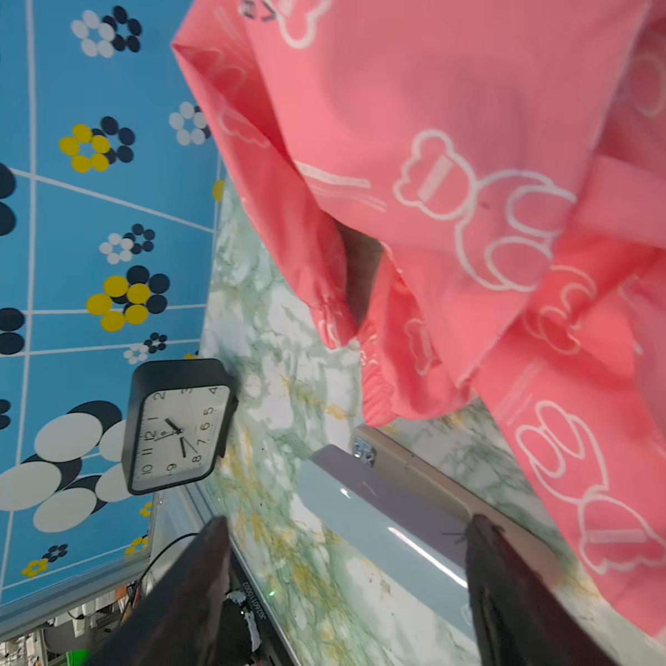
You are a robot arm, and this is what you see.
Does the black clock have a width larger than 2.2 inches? Yes.
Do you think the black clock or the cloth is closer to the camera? cloth
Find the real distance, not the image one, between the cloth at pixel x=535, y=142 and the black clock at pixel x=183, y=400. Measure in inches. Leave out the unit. 14.8
